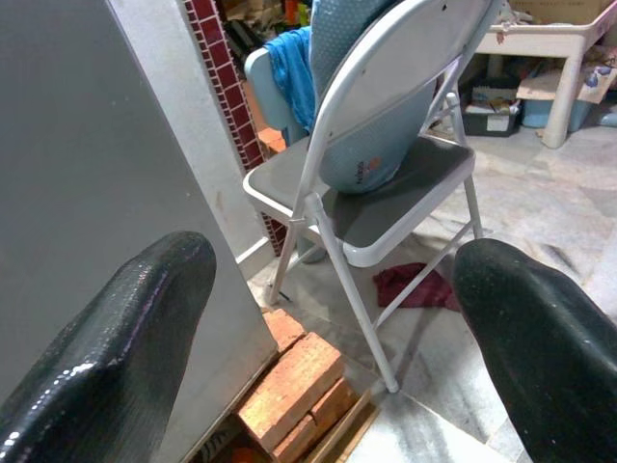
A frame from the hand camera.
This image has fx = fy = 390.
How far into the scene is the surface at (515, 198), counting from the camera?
121cm.
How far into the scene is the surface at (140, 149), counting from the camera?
43cm.
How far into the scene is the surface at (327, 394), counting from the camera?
74cm.
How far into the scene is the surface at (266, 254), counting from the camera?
121cm.
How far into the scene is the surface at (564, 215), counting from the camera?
112cm.
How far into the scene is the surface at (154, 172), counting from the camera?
45cm.
